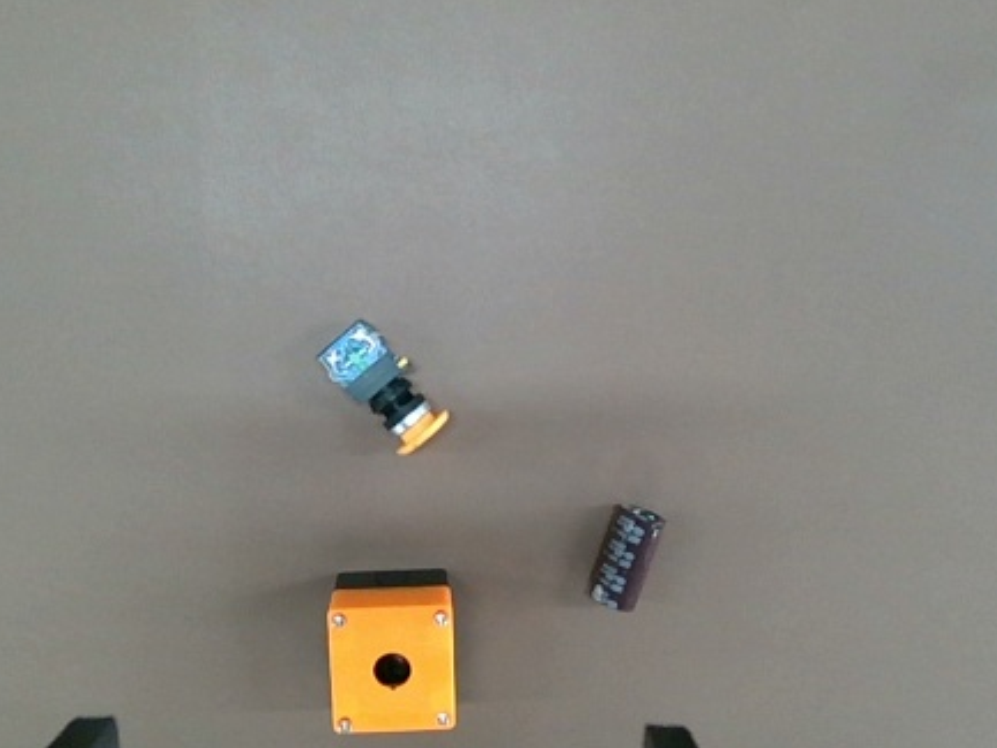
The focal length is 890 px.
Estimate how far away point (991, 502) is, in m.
0.581
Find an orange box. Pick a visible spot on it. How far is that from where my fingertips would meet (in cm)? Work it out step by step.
Where the fingertips would meet: pixel (389, 746), depth ≈ 16.4 cm
Orange box: pixel (392, 682), depth ≈ 52.5 cm
Forward = object depth - fingertip depth = 52.5 - 16.4 = 36.1 cm
Right of the fingertips ≈ -2.2 cm
Down from the fingertips ≈ 9.4 cm
Straight-line distance = sqrt(forward^2 + right^2 + down^2) = sqrt(36.1^2 + (-2.2)^2 + 9.4^2) = 37.4 cm
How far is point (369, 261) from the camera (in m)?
0.535
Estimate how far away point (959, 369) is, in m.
0.563
